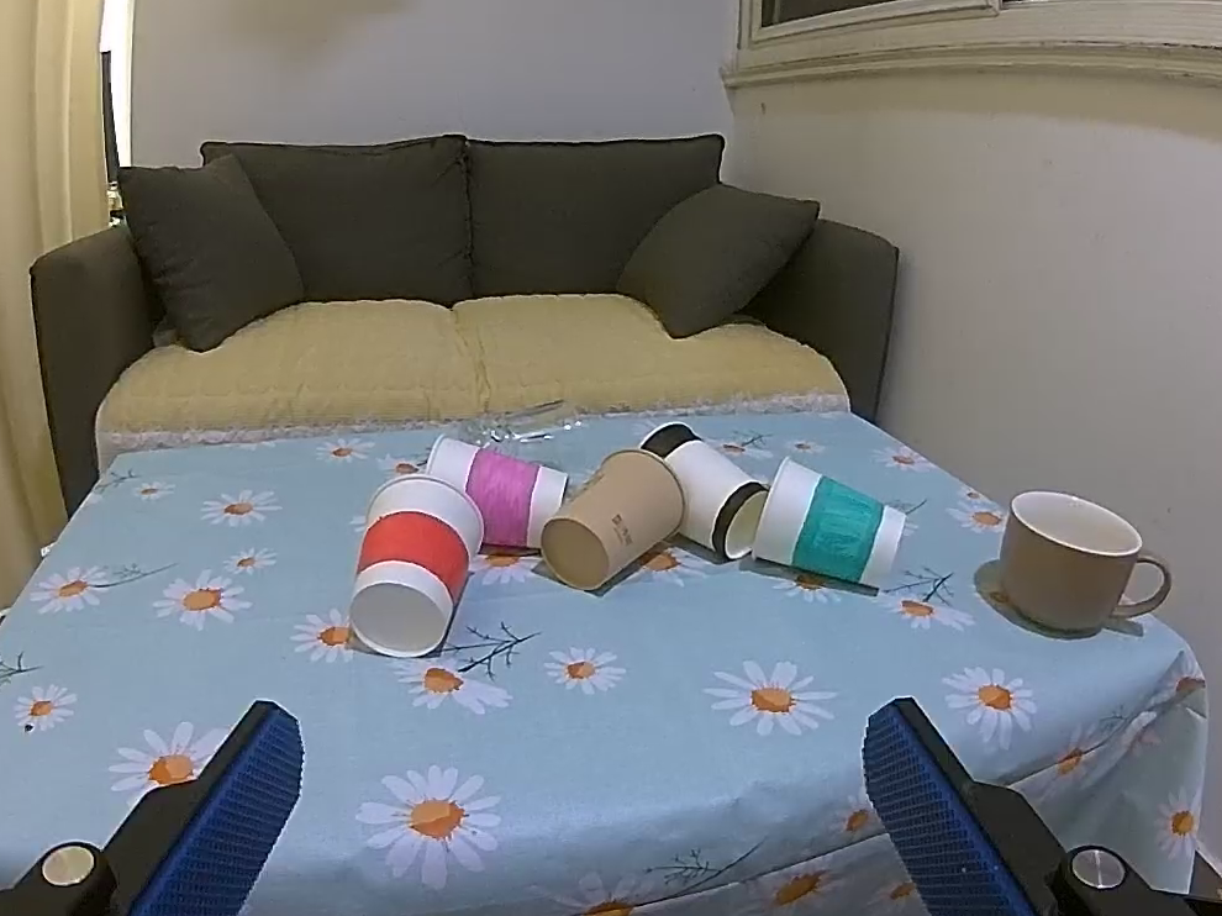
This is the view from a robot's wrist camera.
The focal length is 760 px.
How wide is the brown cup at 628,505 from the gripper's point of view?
roughly 2.2 inches
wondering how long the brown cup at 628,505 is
roughly 4.1 inches
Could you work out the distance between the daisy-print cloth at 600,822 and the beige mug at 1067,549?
roughly 12.8 inches
